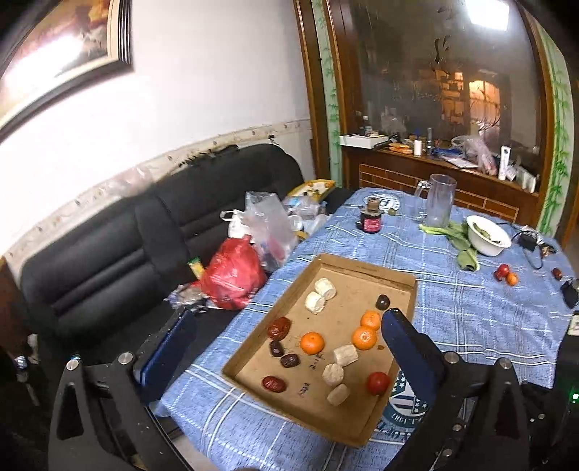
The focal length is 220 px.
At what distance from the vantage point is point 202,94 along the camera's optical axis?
1.025 m

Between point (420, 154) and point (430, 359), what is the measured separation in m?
1.199

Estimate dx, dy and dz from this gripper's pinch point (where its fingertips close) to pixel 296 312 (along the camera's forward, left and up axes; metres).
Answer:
(0.236, -0.014, -0.081)

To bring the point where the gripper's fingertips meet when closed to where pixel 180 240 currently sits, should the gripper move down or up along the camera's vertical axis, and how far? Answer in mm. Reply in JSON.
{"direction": "up", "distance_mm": 52}

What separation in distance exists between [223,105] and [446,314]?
4.790 feet

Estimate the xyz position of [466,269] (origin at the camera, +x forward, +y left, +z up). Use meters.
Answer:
(0.376, -0.396, -0.056)

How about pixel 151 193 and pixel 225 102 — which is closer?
pixel 151 193

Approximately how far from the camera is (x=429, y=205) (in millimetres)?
506

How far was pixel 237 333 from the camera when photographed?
336 mm

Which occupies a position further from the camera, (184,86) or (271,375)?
(184,86)

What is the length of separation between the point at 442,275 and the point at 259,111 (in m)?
1.466

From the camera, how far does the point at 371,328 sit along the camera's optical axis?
0.951 ft

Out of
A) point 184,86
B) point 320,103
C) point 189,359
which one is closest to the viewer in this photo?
point 189,359

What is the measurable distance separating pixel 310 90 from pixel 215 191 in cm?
92.7

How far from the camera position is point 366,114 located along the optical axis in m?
1.216

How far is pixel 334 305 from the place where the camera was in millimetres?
369

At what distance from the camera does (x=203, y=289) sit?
72.7 cm

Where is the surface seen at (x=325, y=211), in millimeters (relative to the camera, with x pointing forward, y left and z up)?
(1183, -198, 179)

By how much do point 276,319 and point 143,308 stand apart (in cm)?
82.6

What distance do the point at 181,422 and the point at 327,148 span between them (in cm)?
166.5

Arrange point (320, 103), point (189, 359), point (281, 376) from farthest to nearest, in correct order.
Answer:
point (320, 103), point (189, 359), point (281, 376)

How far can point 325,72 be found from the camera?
1.179 meters

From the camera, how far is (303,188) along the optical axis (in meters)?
1.357

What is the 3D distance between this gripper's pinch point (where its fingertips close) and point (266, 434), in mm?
207

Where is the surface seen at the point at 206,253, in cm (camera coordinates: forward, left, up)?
(101.4, 39.1, -4.6)

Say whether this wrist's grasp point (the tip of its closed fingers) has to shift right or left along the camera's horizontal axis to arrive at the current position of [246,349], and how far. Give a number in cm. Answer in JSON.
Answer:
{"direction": "left", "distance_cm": 6.0}

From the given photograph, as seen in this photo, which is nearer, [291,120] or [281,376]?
[281,376]
